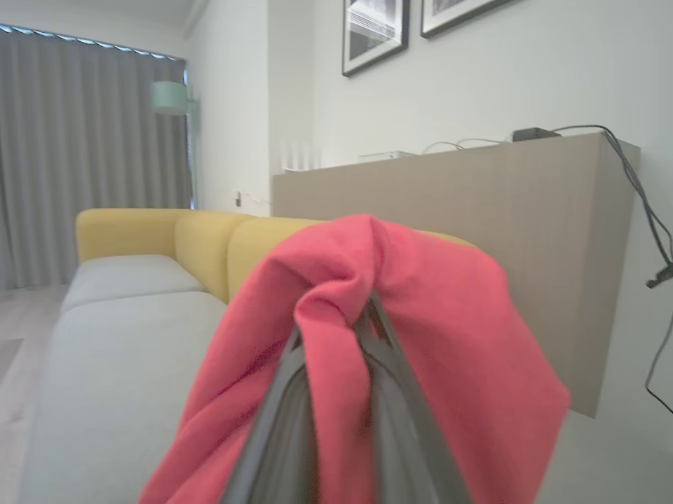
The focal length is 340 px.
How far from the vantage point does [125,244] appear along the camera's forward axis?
237.4 cm

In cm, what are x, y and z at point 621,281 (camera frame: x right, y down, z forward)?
(68.8, 7.1, 79.9)

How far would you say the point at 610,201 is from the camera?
2.268 ft

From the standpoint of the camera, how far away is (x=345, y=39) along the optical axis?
1.665 meters

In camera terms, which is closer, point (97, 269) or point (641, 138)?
point (641, 138)

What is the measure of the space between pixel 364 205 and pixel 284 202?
2.119 ft

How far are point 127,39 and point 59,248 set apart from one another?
189.7cm

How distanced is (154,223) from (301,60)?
1.486 m

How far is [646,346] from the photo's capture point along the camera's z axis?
75.9cm

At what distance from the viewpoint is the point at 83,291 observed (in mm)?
1423

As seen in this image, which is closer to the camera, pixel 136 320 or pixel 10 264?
pixel 136 320

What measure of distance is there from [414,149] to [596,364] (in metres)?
0.939

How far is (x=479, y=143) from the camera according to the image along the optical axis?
1.125 metres

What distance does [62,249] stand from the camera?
112.86 inches

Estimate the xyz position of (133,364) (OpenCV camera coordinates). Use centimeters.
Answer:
(-45.9, 25.5, 76.0)

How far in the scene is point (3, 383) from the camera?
4.228 ft

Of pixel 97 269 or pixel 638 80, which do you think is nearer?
pixel 638 80

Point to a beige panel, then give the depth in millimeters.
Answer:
(453, 209), 902 millimeters
